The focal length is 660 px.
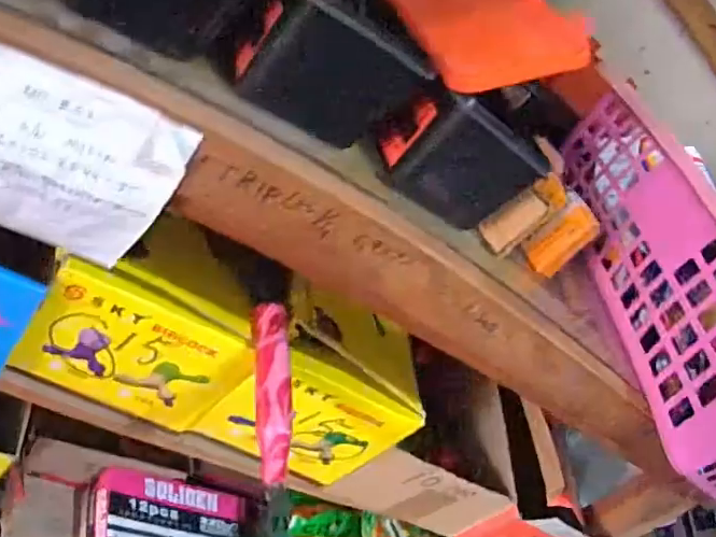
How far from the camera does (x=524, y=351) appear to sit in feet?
1.312

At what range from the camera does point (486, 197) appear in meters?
0.372

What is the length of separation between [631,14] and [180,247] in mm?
617

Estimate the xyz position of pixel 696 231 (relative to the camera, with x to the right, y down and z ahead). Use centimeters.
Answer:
(27.3, -3.9, 47.7)

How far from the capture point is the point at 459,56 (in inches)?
12.77

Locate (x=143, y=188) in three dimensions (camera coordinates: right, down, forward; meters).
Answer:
(-0.093, -0.037, 0.283)

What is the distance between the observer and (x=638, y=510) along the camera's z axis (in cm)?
67.7

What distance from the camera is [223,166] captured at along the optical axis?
286mm

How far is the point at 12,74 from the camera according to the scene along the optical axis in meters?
0.233

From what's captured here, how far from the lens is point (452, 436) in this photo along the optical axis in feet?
2.374

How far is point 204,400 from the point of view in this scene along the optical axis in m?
0.465

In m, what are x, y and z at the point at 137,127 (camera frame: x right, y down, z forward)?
(-0.088, -0.061, 0.262)

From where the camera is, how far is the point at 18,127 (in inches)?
9.75
